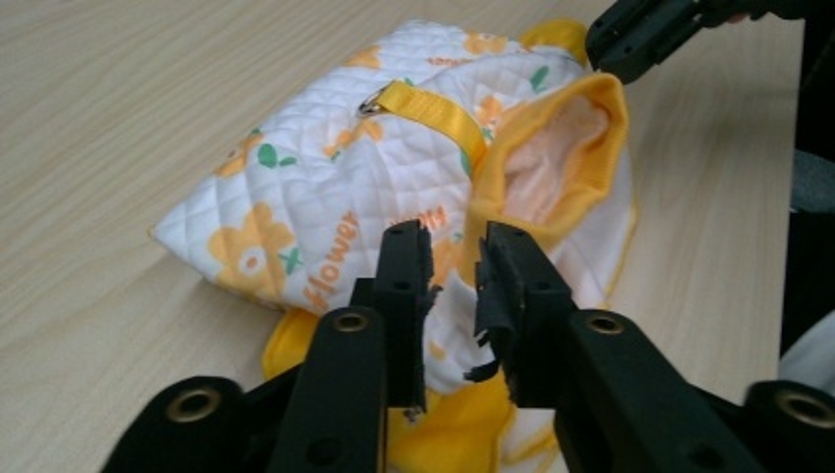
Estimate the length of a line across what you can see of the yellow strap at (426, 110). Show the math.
Real size: about 4.8 cm
Edges: (389, 85), (485, 150)
Apparent size = sqrt((485 - 389)^2 + (150 - 85)^2) = 116 px
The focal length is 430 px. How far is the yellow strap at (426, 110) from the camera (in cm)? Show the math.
Distance = focal length * real size / apparent size = 430 * 4.8 / 116 = 17.8 cm
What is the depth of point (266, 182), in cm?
15.9
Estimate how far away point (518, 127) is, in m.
0.173
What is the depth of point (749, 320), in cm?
19.8
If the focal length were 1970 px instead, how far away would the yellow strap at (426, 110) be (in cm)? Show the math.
Distance = focal length * real size / apparent size = 1970 * 4.8 / 116 = 81.5 cm
